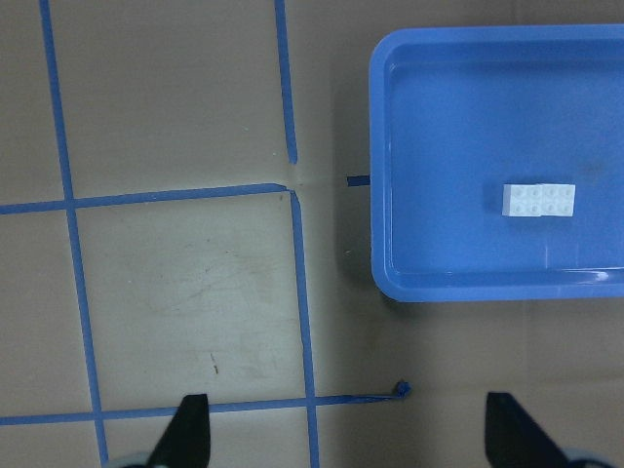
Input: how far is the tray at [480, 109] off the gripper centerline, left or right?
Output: 0.155 m right.
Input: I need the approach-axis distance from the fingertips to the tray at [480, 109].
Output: 0.324 m.
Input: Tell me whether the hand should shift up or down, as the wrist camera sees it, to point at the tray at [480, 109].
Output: Up.
